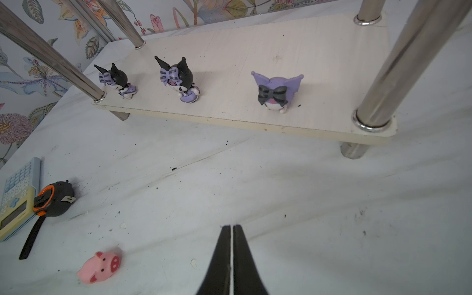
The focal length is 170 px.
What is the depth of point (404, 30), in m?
0.102
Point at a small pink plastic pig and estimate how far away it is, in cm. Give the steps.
Pixel: (100, 266)
Endpoints: (90, 258), (108, 278)
Size in pixels = sqrt((108 - 90)^2 + (278 - 258)^2) = 27 px
Actual size: about 3.5 cm
Distance from the camera = focal length * actual size / size in pixels = 170 * 3.5 / 27 = 22.0 cm
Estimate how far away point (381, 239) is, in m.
0.169
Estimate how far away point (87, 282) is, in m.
0.216
